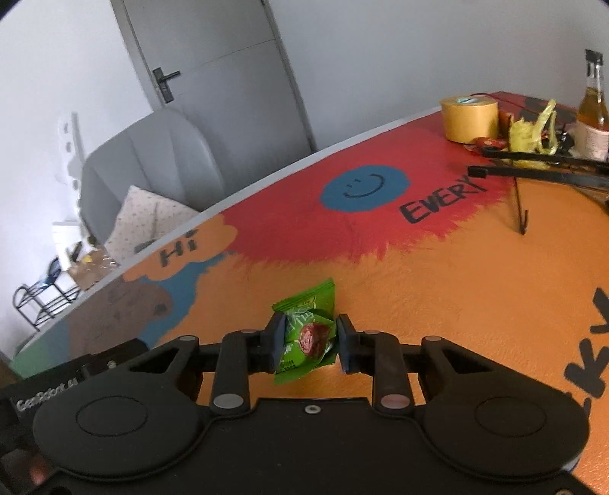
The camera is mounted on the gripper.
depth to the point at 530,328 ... 12.9 centimeters.
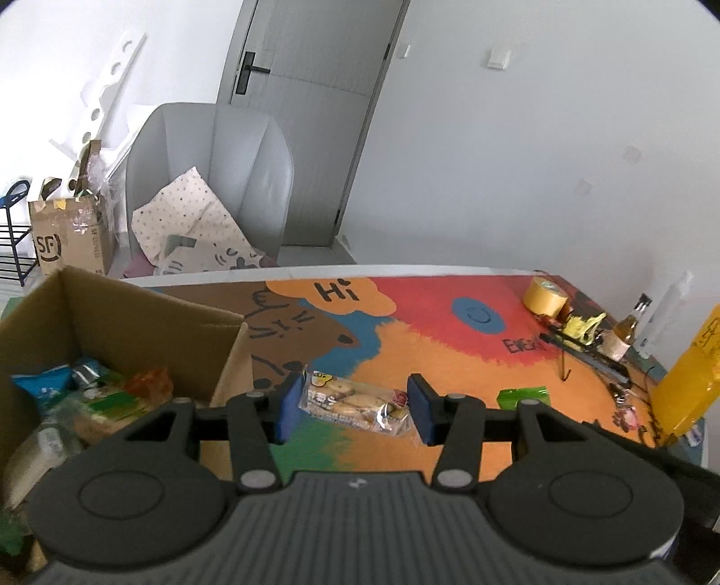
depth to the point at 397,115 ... 157.1 centimeters.
